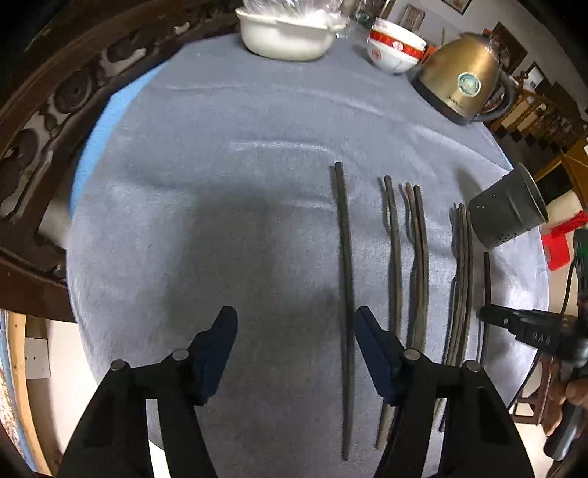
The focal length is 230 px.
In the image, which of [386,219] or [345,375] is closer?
[345,375]

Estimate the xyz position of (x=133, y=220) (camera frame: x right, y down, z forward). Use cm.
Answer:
(-12.3, -2.5, 14.0)

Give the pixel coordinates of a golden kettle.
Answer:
[463, 81]

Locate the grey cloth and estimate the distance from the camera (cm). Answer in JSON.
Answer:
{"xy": [220, 183], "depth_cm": 16.4}

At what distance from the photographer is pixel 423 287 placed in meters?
0.161

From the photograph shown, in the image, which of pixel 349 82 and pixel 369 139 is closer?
pixel 369 139

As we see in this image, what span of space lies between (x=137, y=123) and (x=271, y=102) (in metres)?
0.152

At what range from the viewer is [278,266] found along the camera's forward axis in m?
0.151

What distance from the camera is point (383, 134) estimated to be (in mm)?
226

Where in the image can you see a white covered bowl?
(287, 37)

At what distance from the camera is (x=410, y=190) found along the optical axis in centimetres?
19.7

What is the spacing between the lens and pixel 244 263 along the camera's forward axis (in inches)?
5.79

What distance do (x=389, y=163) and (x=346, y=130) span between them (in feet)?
0.190

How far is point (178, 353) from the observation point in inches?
2.84

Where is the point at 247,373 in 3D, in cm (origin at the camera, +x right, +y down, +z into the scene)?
(-2.9, 7.5, 12.4)

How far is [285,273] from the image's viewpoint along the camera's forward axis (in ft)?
0.493

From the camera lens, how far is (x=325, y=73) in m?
0.261

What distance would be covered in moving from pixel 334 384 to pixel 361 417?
0.037 metres

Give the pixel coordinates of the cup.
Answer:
(511,213)

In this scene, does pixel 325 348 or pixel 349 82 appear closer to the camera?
pixel 325 348

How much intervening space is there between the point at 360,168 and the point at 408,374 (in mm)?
181
